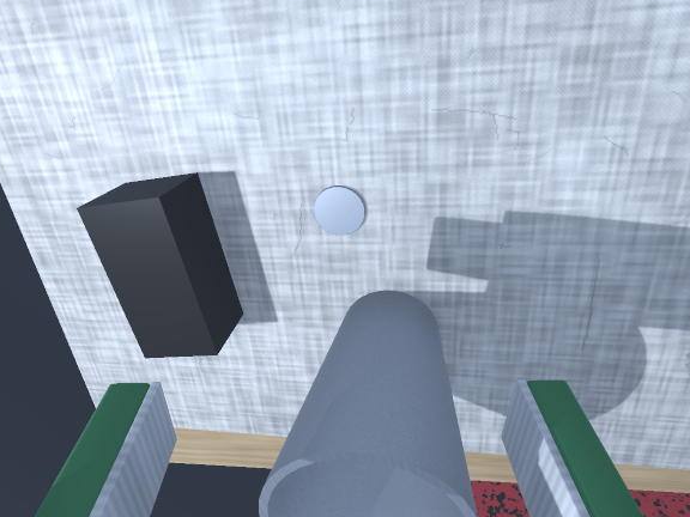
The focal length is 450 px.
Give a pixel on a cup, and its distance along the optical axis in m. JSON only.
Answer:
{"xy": [379, 420], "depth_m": 0.137}

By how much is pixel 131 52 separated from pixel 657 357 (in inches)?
10.79

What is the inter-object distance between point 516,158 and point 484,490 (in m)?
0.580

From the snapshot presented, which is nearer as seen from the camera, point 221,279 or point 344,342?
point 344,342

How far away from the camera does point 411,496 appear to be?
17.8 centimetres

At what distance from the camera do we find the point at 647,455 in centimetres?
24.2

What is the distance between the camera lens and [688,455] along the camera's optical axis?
23.7 centimetres

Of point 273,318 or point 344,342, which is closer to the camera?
point 344,342

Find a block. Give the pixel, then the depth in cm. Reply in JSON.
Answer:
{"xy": [165, 265], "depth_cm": 19.3}

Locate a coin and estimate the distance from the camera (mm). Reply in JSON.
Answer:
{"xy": [339, 210], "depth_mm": 203}

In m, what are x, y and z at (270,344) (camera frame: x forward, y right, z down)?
(0.249, -0.041, 0.047)

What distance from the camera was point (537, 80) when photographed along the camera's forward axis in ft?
0.552

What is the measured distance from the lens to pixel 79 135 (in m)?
0.210

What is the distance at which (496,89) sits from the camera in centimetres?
17.2

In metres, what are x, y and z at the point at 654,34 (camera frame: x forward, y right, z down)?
(0.156, 0.108, -0.078)

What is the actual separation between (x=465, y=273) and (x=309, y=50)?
0.388 feet

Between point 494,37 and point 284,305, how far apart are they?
15.4cm

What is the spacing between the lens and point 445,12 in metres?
0.163

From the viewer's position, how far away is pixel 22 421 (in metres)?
1.692

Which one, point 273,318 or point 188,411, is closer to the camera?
point 273,318
